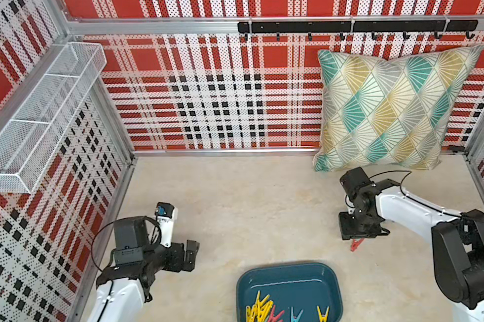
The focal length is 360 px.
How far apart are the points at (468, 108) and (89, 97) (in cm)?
116.4
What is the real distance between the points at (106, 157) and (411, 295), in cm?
99.3
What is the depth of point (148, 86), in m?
1.089
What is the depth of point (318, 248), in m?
1.017
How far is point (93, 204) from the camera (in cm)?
106.4
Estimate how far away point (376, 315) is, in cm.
89.1
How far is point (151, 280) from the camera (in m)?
0.650
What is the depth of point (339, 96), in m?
0.962
